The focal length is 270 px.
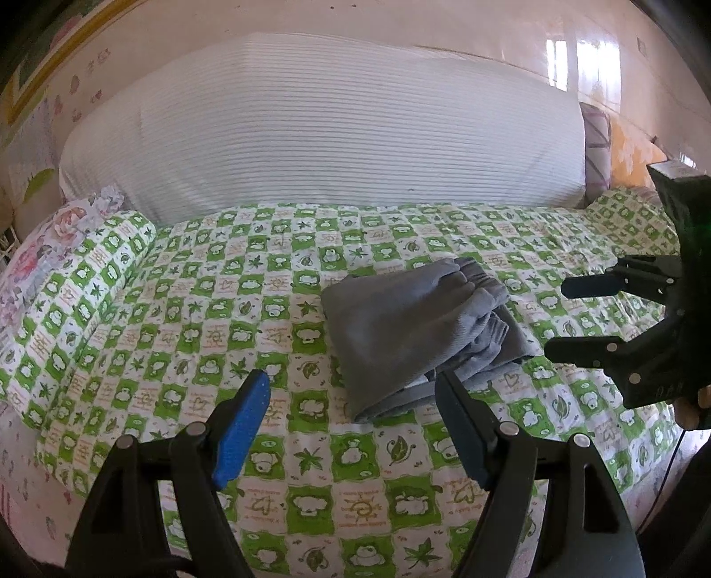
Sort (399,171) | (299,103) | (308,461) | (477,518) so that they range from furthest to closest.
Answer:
(399,171) > (299,103) > (308,461) > (477,518)

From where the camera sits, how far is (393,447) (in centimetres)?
19.3

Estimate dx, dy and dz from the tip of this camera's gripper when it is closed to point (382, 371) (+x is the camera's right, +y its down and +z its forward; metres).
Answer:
(0.025, 0.026, 0.090)

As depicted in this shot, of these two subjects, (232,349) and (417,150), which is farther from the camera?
(417,150)

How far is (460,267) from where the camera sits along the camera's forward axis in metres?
0.276

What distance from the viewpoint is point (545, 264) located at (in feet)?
1.108

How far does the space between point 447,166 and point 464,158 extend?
1.63 inches

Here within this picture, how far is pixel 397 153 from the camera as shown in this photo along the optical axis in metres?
0.454

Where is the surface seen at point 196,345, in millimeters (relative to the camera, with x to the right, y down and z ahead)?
(-188, 56, 285)

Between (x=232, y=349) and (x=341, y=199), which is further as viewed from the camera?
(x=341, y=199)

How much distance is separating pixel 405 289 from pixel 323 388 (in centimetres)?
12.7

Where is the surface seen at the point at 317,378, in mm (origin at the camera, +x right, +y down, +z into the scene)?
(-34, 77, 256)

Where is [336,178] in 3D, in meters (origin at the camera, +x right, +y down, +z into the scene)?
(-0.032, -0.225, 0.476)

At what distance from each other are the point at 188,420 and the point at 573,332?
43.3 cm

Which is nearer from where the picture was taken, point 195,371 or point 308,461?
point 308,461

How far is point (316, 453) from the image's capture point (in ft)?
0.646

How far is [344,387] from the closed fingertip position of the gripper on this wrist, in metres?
0.113

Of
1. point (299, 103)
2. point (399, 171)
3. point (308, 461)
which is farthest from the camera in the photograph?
point (399, 171)

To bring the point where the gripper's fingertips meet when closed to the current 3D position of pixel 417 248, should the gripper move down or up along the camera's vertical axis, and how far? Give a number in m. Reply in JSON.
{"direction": "up", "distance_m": 0.106}

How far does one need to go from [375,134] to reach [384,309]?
0.347 m

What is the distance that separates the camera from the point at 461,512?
0.140 meters

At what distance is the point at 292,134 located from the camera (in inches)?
16.26

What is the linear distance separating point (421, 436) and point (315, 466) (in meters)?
0.089

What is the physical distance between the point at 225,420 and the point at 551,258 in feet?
1.503

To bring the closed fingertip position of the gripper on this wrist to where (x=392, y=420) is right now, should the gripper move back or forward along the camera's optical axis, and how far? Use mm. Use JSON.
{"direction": "forward", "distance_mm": 82}

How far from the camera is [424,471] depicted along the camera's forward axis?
6.70 inches

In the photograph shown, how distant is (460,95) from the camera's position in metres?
0.383
